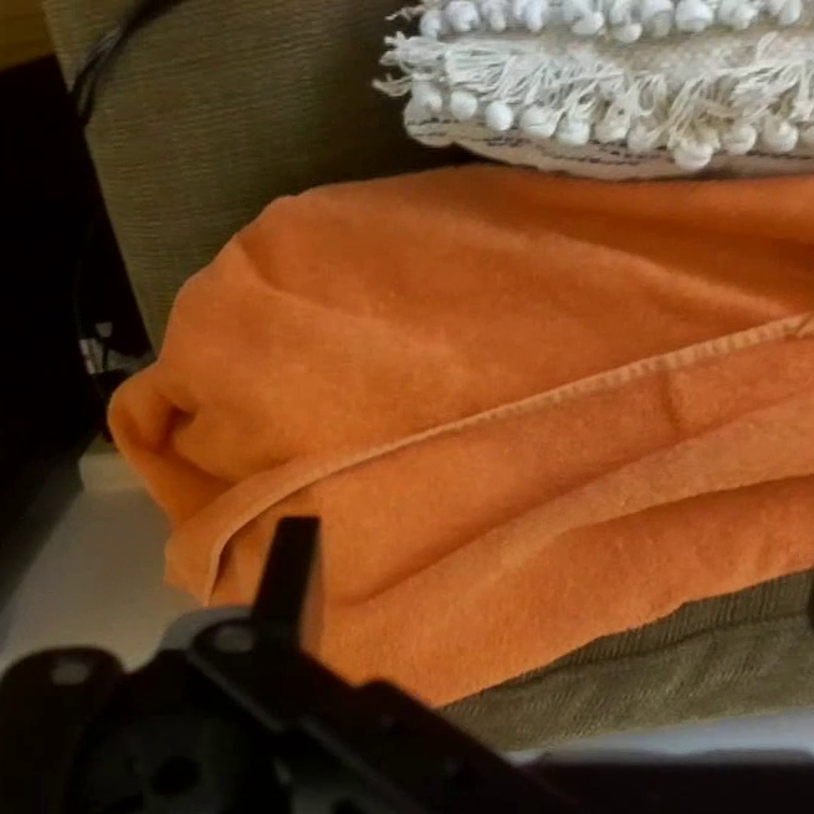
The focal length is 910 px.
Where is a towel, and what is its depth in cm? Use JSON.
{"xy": [505, 308], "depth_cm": 46.0}
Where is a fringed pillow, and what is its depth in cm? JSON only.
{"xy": [781, 88], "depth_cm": 39.9}
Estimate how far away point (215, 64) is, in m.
0.50
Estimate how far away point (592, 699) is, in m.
0.53
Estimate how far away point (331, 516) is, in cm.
45.3
